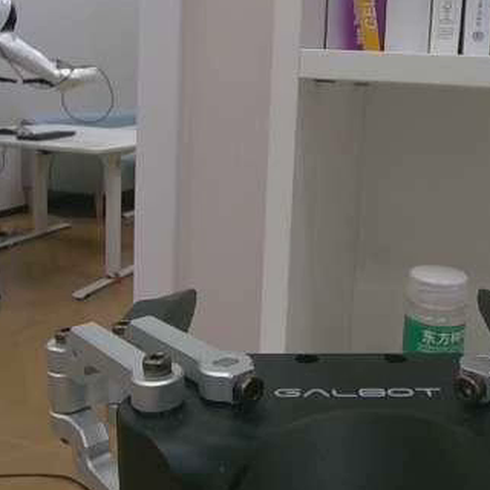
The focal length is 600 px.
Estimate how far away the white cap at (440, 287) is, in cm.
39.7
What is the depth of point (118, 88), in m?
5.210
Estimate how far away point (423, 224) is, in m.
0.600
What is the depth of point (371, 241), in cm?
61.7
